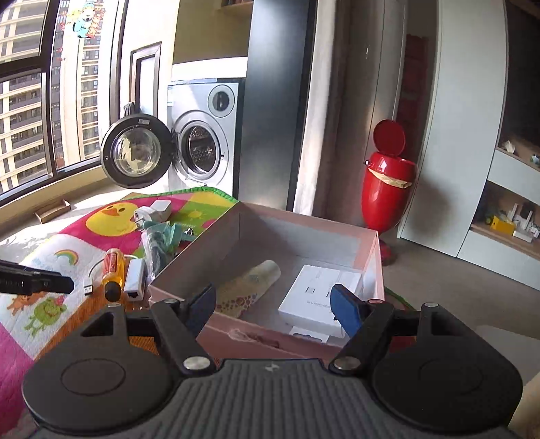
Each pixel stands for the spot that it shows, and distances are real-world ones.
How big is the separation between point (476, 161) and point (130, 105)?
2453mm

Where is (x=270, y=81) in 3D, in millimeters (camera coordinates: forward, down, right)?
(1097, -663, 1)

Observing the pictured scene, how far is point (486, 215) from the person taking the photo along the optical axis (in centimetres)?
125.3

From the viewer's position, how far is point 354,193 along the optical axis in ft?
4.43

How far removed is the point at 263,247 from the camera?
360 mm

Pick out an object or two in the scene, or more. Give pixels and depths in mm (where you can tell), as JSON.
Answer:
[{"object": "pink box", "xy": [371, 256]}, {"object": "cream tube", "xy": [250, 282], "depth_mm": 272}, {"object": "white charger box", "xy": [320, 301], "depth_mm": 245}]

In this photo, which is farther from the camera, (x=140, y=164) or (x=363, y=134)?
(x=140, y=164)

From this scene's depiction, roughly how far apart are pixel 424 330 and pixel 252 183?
52.91 inches

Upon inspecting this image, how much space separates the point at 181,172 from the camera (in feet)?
5.24

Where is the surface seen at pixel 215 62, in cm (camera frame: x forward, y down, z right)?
(121.5, -88.6, -30.8)

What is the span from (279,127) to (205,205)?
0.84 metres

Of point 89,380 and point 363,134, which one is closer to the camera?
point 89,380

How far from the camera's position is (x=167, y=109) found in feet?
4.79

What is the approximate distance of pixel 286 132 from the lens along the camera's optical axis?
116.7 cm

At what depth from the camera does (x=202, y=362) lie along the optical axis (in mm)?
55

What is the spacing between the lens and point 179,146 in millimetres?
1539

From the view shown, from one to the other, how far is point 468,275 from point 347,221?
34.08 inches

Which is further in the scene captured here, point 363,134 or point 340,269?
point 363,134
